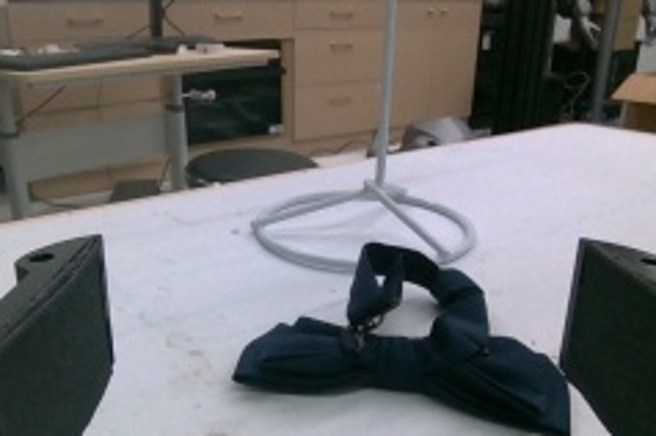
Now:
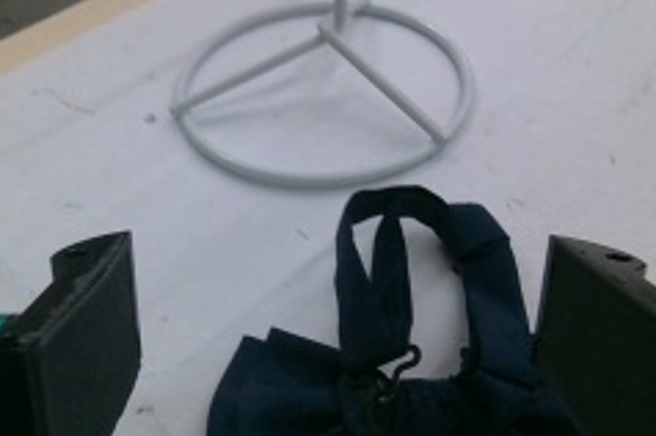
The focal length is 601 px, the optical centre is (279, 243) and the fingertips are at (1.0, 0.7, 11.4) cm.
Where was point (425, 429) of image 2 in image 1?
[403, 363]
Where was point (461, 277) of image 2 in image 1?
[442, 313]
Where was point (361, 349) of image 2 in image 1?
[359, 305]
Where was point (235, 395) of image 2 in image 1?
[263, 339]
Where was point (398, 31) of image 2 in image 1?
[425, 211]
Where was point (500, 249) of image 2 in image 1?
[474, 294]
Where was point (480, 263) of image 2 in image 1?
[458, 304]
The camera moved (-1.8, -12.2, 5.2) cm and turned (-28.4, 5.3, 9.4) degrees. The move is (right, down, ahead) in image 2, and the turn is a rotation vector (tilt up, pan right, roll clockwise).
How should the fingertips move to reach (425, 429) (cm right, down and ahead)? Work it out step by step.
Same point in image 1: (403, 363)
Lens distortion: small
Without the rotation = (403, 363) rotated by (28.4, -5.3, -9.4) degrees = (341, 41)
Disparity in y = 41 - 429 = -388 px
Pixels from centre = 41 - 243 = -202 px
Depth = (focal length * move down - pixels from centre * move ahead) / disparity = (601 * (-12.2) - (-202) * 5.2) / (-388) = (-7332.2 - (-1050.4)) / (-388) = -6281.8 / (-388) = 16.2 cm
Right of the camera = (x - centre x) * depth / focal length = (425 - 279) * 16.2 / 601 = 3.9 cm
Down from the camera = (y - centre y) * depth / focal length = (429 - 243) * 16.2 / 601 = 5.0 cm
Offset = (right, down, depth) - fingertips = (3.9, 5.0, 16.2) - (1.0, 0.7, 11.4) = (2.9, 4.3, 4.8) cm
Between the fingers? no
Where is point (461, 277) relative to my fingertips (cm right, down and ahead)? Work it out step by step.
Same point in image 1: (442, 313)
Lens distortion: small
Without the rotation = (442, 313) rotated by (28.4, -5.3, -9.4) degrees = (377, -20)
Disparity in y = -20 - 277 = -297 px
Pixels from centre = -20 - 243 = -263 px
Depth = (focal length * move down - pixels from centre * move ahead) / disparity = (601 * (-12.2) - (-263) * 5.2) / (-297) = (-7332.2 - (-1367.6)) / (-297) = -5964.6 / (-297) = 20.1 cm
Right of the camera = (x - centre x) * depth / focal length = (461 - 279) * 20.1 / 601 = 6.1 cm
Down from the camera = (y - centre y) * depth / focal length = (277 - 243) * 20.1 / 601 = 1.1 cm
Offset = (right, down, depth) - fingertips = (6.1, 1.1, 20.1) - (1.0, 0.7, 11.4) = (5.1, 0.4, 8.7) cm
Between the fingers? no
